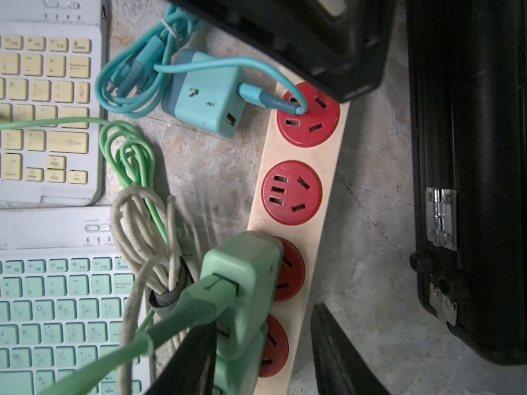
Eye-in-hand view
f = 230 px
**The beige power strip @ (321, 156) — depth in cm? Round it. Number only.**
14

**Teleop here, how wide is the teal charger block @ (202, 99) so I can set the jaws in cm? Round it. Number only.**
5

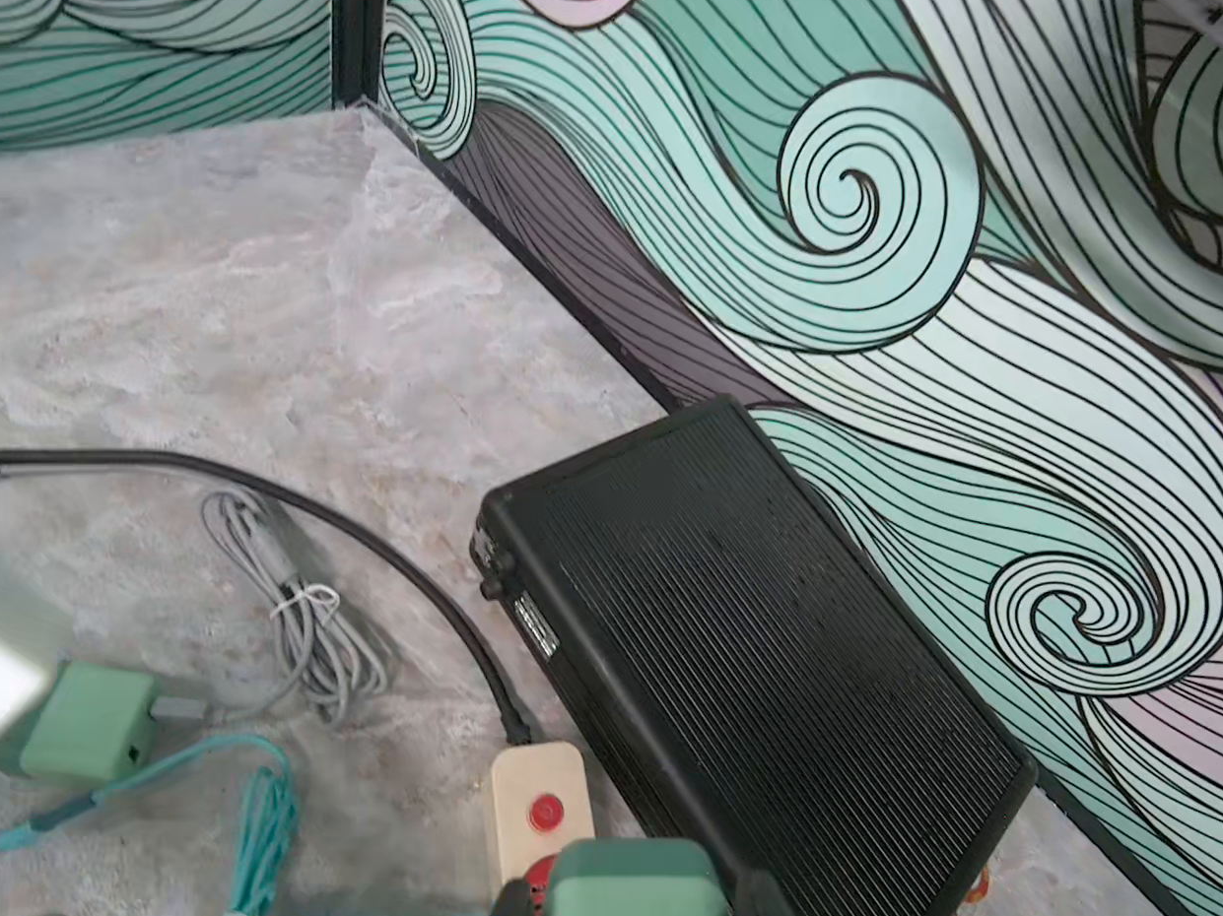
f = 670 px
**The beige power strip @ (540, 817) — depth in cm? Round it. Number only.**
31

**Teleop here, how wide is the beige power strip @ (540, 817) so I can set the jaws in cm? Round it. Number only.**
5

